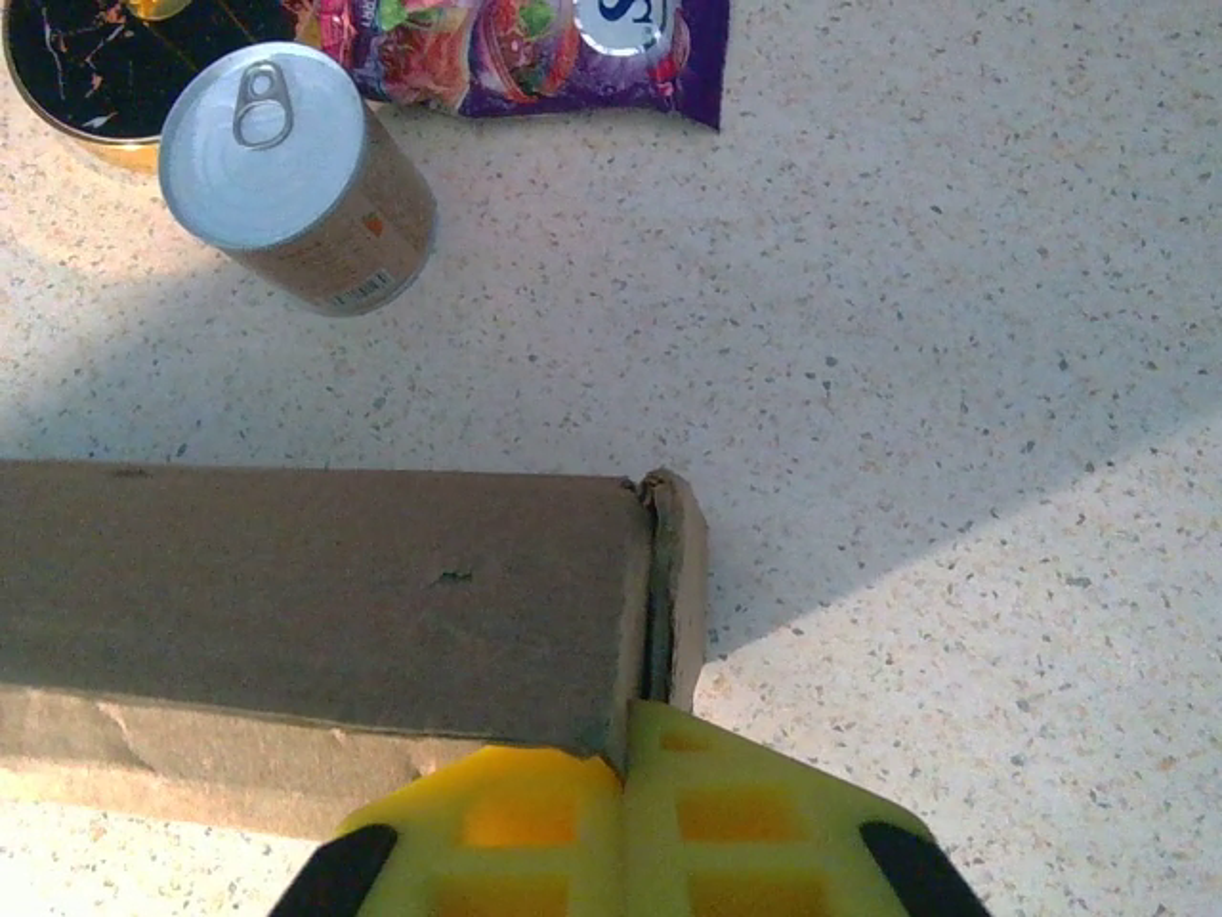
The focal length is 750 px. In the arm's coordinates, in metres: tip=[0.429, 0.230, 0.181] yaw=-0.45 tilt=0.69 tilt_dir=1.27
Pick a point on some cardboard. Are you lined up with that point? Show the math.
Cardboard: at (239, 648)
Spot straight below the gripper: (683, 674)
Gap right in the picture ≈ -0.049 m
Gap up in the picture ≈ 0.012 m
Picture right, in the arm's axes = (cos(yaw), sin(yaw)) = (cos(-0.45), sin(-0.45)) = (0.900, -0.435)
Picture up, in the arm's axes = (-sin(yaw), cos(yaw)) = (0.435, 0.900)
Move = gap right × picture right + gap up × picture up = -0.049 × (0.900, -0.435) + 0.012 × (0.435, 0.900) = (-0.039, 0.032) m
New position = tip + move = (0.429, 0.230) + (-0.039, 0.032) = (0.390, 0.262) m
Length of the move = √((-0.039)² + 0.032²) = 0.050 m
Lined up (within 0.02 m)? 0.050 ≥ 0.02, so no
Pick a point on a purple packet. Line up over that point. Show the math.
Purple packet: at (478, 58)
Spot straight below the gripper: (683, 674)
Gap right in the picture ≈ -0.069 m
Gap up in the picture ≈ 0.228 m
Picture right, in the arm's axes = (cos(yaw), sin(yaw)) = (cos(-0.45), sin(-0.45)) = (0.900, -0.435)
Picture up, in the arm's axes = (-sin(yaw), cos(yaw)) = (0.435, 0.900)
Move = gap right × picture right + gap up × picture up = -0.069 × (0.900, -0.435) + 0.228 × (0.435, 0.900) = (0.037, 0.235) m
New position = tip + move = (0.429, 0.230) + (0.037, 0.235) = (0.466, 0.465) m
Length of the move = √(0.037² + 0.235²) = 0.238 m
Lined up already (within 0.02 m)? 0.238 ≥ 0.02, so no
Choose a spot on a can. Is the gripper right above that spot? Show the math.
Can: at (281, 172)
Spot straight below the gripper: (683, 674)
Gap right in the picture ≈ -0.124 m
Gap up in the picture ≈ 0.163 m
Picture right, in the arm's axes = (cos(yaw), sin(yaw)) = (cos(-0.45), sin(-0.45)) = (0.900, -0.435)
Picture up, in the arm's axes = (-sin(yaw), cos(yaw)) = (0.435, 0.900)
Move = gap right × picture right + gap up × picture up = -0.124 × (0.900, -0.435) + 0.163 × (0.435, 0.900) = (-0.041, 0.201) m
New position = tip + move = (0.429, 0.230) + (-0.041, 0.201) = (0.388, 0.431) m
Length of the move = √((-0.041)² + 0.201²) = 0.205 m
Lined up (within 0.02 m)? 0.205 ≥ 0.02, so no
